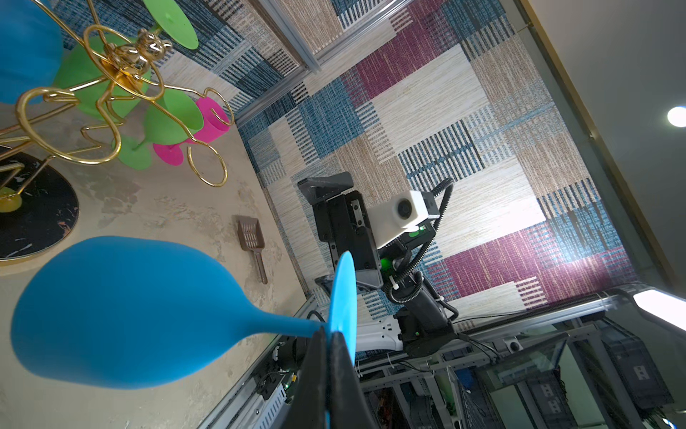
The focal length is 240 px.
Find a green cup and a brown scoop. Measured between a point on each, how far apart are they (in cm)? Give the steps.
Green cup: pixel (77, 70), depth ≈ 29.8 cm
Brown scoop: pixel (251, 237), depth ≈ 74.1 cm
Gap in the image plane ≈ 25.7 cm
Depth gap = 74.1 − 29.8 = 44.3 cm
Distance = √(gap in the image plane² + depth gap²) = √(25.7² + 44.3²) = 51.2 cm
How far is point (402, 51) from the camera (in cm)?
79.7
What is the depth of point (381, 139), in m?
0.83
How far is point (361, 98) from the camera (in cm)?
84.8
